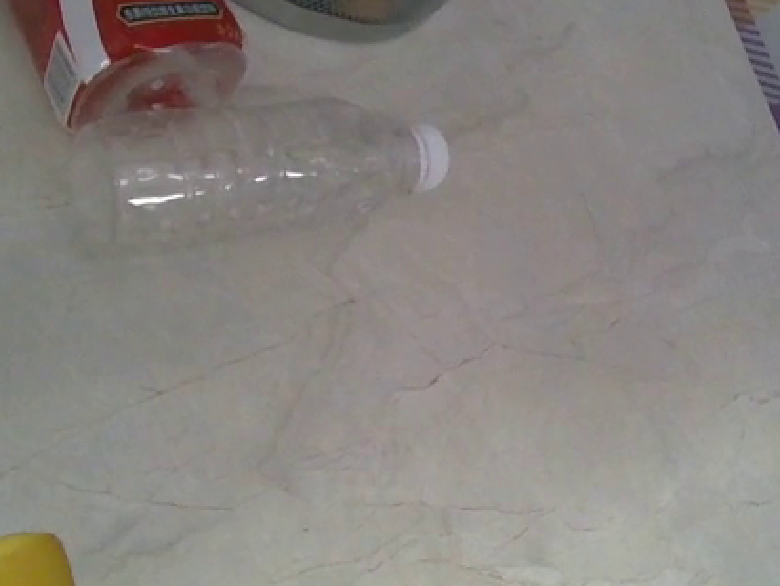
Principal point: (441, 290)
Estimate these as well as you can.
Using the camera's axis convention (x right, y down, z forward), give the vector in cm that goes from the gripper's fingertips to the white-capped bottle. -9.7, -7.4, 16.8
